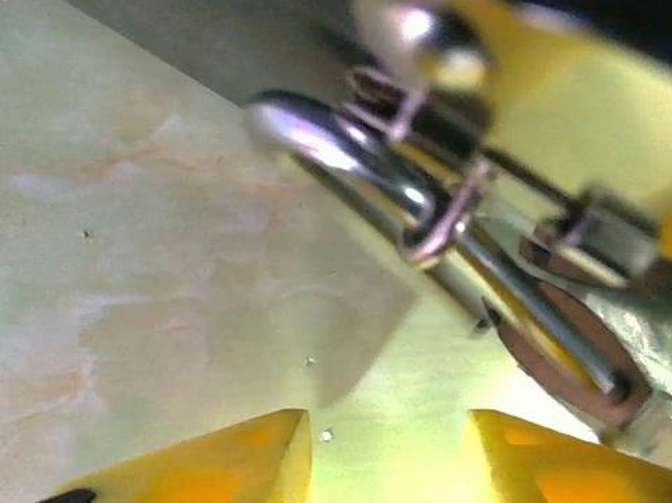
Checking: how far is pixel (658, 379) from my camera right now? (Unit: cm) I'd estimate 10.4 cm.
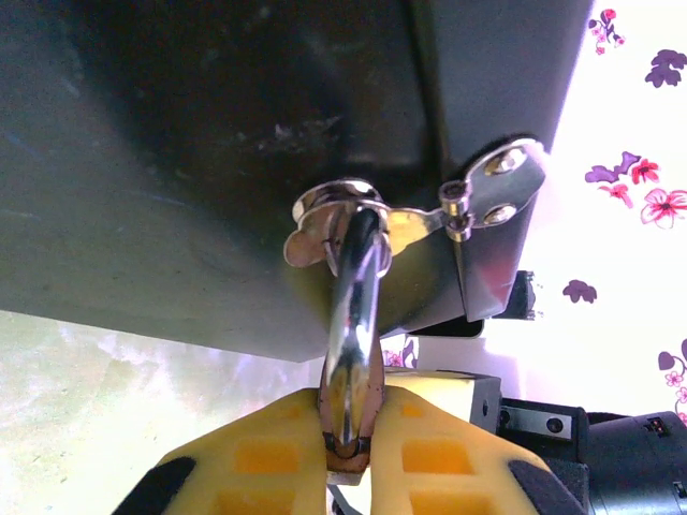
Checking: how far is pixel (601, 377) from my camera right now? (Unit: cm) I'd estimate 56.3 cm.
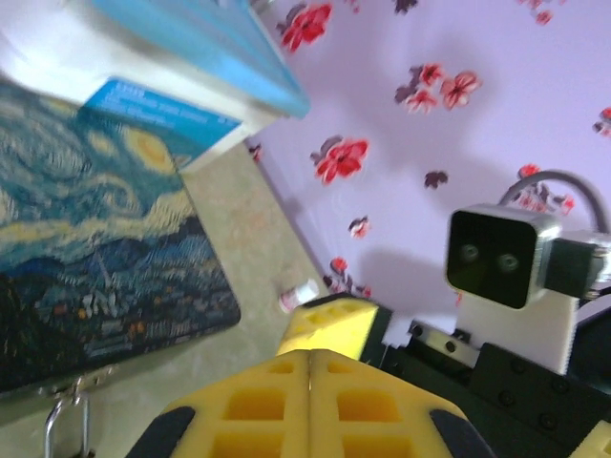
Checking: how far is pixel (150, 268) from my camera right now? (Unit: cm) I'd estimate 23.4 cm.
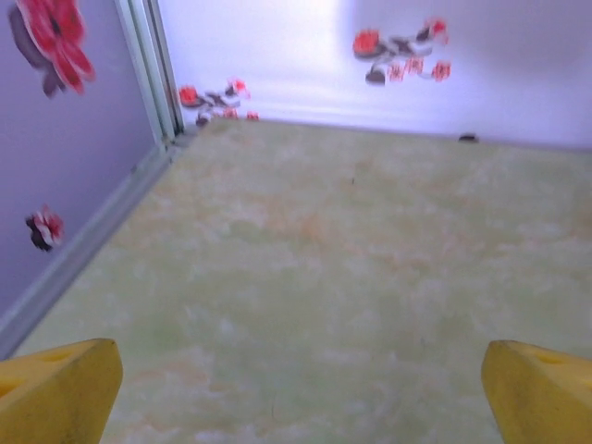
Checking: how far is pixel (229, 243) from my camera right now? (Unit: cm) I'd estimate 31.9 cm.
